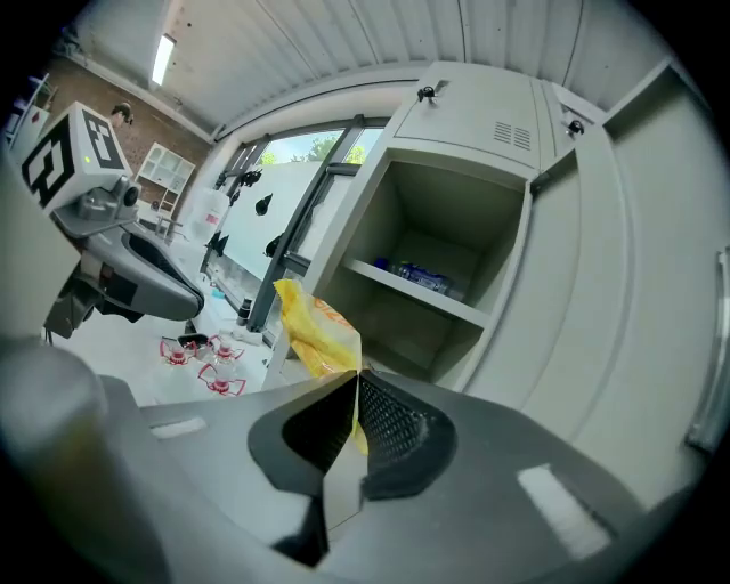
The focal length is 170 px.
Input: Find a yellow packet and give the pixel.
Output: 308,332
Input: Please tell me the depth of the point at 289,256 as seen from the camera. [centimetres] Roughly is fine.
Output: 123
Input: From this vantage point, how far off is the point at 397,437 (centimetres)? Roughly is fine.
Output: 7
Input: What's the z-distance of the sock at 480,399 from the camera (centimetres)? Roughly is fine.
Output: no sock visible
